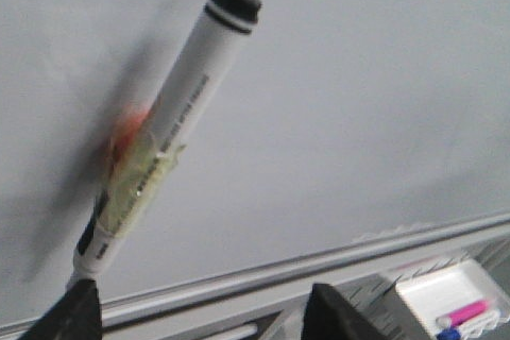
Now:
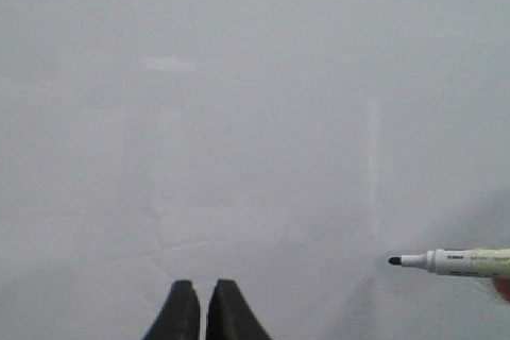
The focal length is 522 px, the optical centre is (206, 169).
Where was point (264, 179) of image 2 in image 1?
out of view
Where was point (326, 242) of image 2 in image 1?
[323, 56]
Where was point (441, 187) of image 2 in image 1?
[463, 17]
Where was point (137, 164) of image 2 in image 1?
out of view
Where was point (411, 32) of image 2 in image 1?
out of view
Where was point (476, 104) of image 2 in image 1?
out of view
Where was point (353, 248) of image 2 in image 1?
[345, 73]
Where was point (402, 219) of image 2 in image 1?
[408, 48]
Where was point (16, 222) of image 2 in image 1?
out of view
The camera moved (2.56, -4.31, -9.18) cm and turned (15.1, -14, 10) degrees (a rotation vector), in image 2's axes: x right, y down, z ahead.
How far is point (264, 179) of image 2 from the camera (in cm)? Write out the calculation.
Match in image 1: out of view, so can't triangulate
Depth by eye: about 24.7 cm
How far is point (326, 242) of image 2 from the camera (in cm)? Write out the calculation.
Match in image 1: (323, 56)
Lens distortion: small
Corrected for the turn = (323, 56) rotated by (-15.1, 14, -10) degrees = (451, 160)
Disparity in x = 451 - 326 = 125 px
Pixels from centre = 451 - 206 = 245 px
Depth = (focal length * move right - pixels from centre * move ahead) / disparity = (522 * 2.56 - 245 * (-9.18)) / 125 = (1336.32 - (-2249.1)) / 125 = 3585.42 / 125 = 28.7 cm
